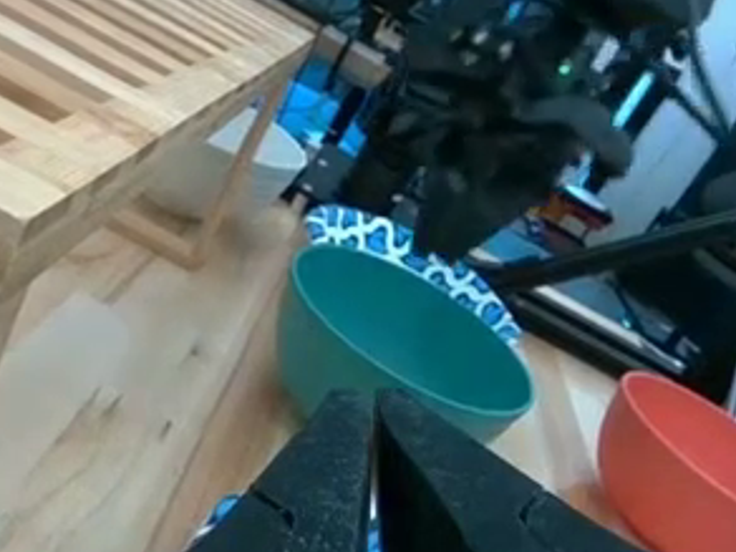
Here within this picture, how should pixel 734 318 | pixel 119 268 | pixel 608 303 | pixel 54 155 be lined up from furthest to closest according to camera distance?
pixel 608 303
pixel 734 318
pixel 119 268
pixel 54 155

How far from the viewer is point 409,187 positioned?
77.3cm

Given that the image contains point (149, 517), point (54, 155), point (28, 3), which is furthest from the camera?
point (149, 517)

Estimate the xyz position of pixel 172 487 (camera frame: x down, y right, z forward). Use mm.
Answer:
(93, -86, 352)

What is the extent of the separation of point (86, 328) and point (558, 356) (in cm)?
50.3

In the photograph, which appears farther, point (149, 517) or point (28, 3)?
point (149, 517)

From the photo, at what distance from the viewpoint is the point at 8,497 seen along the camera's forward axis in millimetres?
298

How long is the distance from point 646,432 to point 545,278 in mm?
314

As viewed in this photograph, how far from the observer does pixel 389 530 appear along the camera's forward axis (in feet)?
0.300

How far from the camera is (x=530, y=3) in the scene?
518 millimetres

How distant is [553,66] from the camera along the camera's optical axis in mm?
496

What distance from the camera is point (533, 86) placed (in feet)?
1.623

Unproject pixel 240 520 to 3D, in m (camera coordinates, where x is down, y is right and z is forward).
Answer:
(0.021, -0.011, 0.068)

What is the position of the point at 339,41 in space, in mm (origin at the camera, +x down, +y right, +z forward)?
(-644, -85, 2252)

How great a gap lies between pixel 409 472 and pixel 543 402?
0.614 meters

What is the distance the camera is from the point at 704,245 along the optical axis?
2.593ft

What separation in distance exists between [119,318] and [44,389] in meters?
0.089

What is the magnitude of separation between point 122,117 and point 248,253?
43.0cm

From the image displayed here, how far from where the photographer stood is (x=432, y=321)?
0.520 m

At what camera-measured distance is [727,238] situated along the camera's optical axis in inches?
31.01

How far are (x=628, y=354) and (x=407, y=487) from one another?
833mm

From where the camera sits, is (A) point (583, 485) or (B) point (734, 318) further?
(B) point (734, 318)

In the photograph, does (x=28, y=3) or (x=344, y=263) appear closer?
(x=28, y=3)
